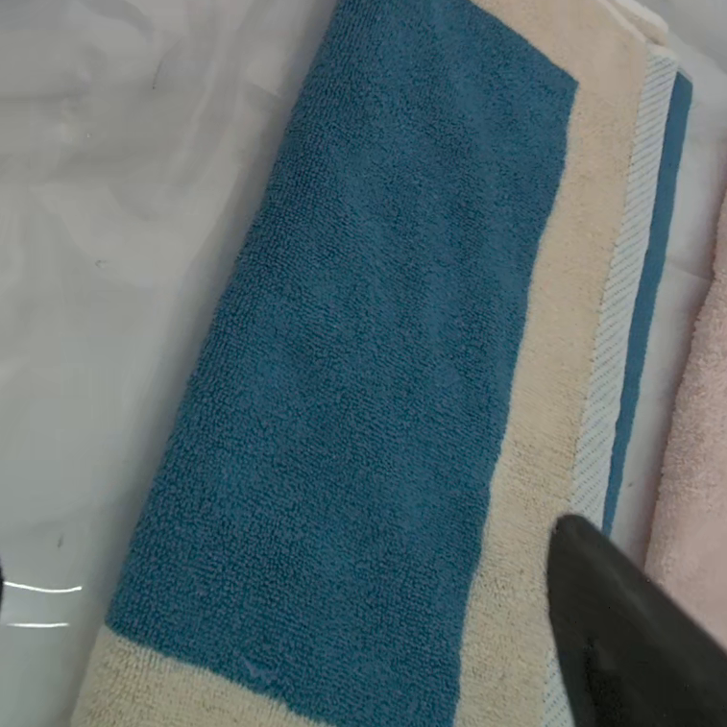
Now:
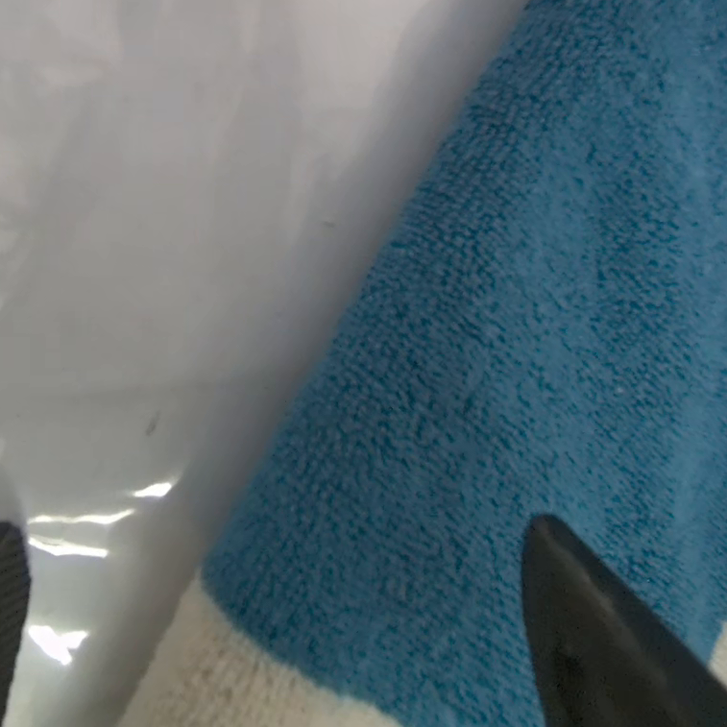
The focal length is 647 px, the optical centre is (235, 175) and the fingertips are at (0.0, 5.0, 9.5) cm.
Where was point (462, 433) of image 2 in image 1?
[227, 502]
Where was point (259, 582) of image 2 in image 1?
[125, 606]
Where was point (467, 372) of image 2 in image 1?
[221, 467]
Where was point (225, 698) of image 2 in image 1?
[116, 673]
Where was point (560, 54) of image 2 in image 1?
[243, 288]
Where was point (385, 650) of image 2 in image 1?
[205, 632]
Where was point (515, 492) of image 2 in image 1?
[270, 529]
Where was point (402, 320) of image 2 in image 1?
[181, 449]
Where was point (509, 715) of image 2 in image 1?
[289, 660]
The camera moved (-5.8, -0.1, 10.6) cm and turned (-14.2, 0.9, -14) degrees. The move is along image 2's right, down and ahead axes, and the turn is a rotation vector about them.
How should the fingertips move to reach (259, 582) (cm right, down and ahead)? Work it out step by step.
Match in image 1: (125, 606)
Lens distortion: small, but non-square pixels can throw off triangulation
Depth ~ 10.5 cm
Right of the camera ~ 0.4 cm
Down from the camera ~ 6.2 cm
Offset = (right, down, depth) - fingertips = (0.4, 6.2, 10.5) - (0.0, 5.0, 9.5) = (0.4, 1.2, 1.0) cm
Between the fingers? maybe
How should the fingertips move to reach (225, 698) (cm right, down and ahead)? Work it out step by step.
Match in image 1: (116, 673)
Lens distortion: small
With the camera's turn undone = (116, 673) rotated by (14.2, -0.9, 14) degrees = (38, 421)
Parallax in y = 421 - 698 = -277 px
Pixels from centre = 421 - 175 = 246 px
Depth = (focal length * move down - pixels from centre * move ahead) / parallax = (647 * (-0.1) - 246 * 10.6) / (-277) = (-64.7 - 2607.6) / (-277) = -2672.3 / (-277) = 9.6 cm
Right of the camera ~ -0.2 cm
Down from the camera ~ 7.3 cm
Offset = (right, down, depth) - fingertips = (-0.2, 7.3, 9.6) - (0.0, 5.0, 9.5) = (-0.2, 2.3, 0.1) cm
Between the fingers? no
